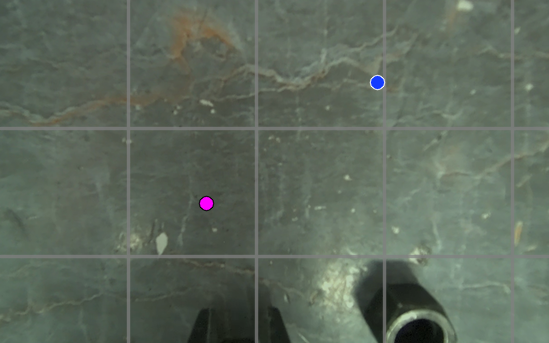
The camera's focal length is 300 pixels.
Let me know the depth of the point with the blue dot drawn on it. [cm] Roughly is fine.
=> Around 9 cm
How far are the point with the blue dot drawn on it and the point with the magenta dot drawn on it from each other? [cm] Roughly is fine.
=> Around 6 cm
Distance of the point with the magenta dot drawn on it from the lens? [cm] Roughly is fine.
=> Around 9 cm
